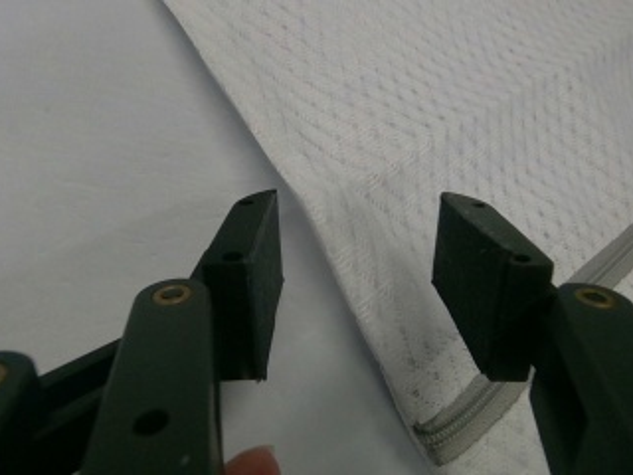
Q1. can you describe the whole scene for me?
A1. a dark two-jawed gripper is open over a white mesh fabric item with a zipper, which lies on a smooth pale surface. the edge of the mesh runs diagonally between the jaws. a bit of a fingertip shows at the bottom of the picture.

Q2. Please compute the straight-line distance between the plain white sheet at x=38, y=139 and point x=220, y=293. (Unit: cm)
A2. 6.9

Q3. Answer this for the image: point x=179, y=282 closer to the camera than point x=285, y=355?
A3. Yes

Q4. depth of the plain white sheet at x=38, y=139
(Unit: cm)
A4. 10.6

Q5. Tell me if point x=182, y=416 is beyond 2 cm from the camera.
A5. Yes

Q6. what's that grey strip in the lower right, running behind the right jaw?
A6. a zipper

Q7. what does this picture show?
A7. a close-up of an open black gripper above the edge of a white, zippered mesh fabric on a pale surface.

